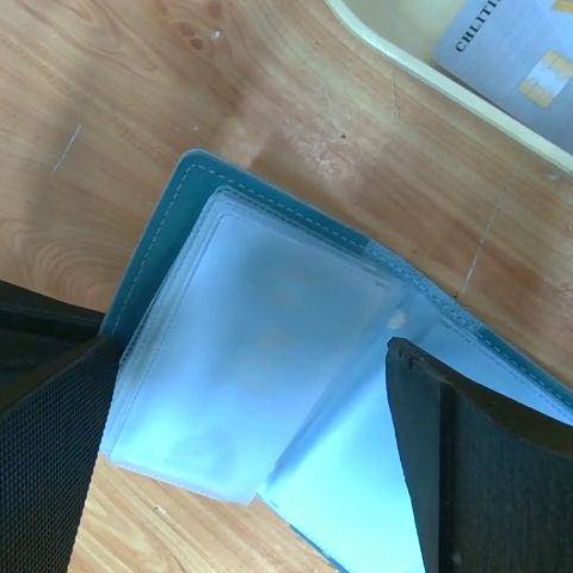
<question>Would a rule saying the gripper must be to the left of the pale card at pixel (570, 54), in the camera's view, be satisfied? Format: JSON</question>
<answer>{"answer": "yes"}</answer>
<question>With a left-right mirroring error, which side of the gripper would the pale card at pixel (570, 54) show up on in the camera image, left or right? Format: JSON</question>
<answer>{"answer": "left"}</answer>
